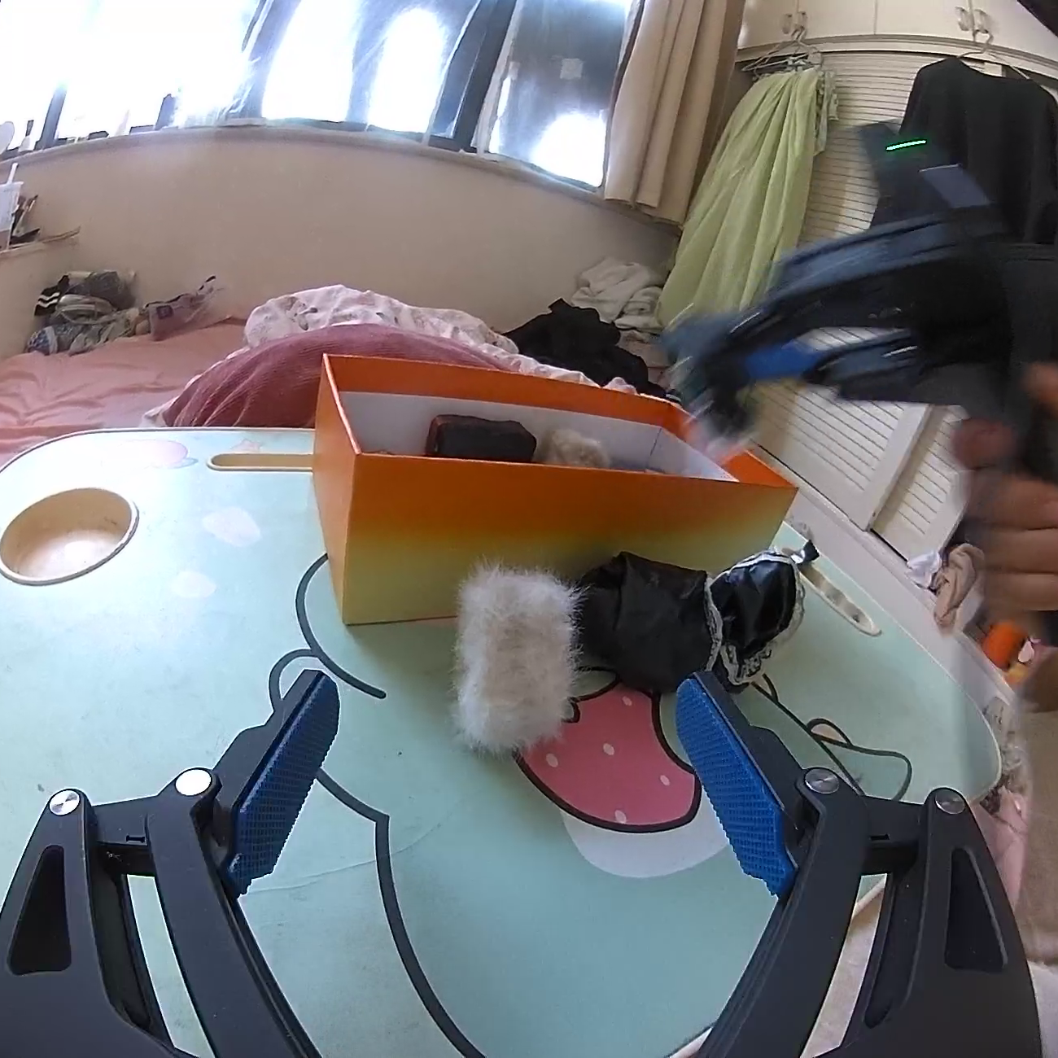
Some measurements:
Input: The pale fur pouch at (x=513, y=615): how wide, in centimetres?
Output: about 3.5cm
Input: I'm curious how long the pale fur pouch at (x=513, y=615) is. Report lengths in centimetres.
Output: about 5.3cm
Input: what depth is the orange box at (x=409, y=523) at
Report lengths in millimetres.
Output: about 163mm
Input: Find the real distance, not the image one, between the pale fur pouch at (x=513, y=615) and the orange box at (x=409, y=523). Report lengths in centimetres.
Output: about 5.0cm
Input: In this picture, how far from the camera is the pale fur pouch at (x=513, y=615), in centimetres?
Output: about 13.8cm
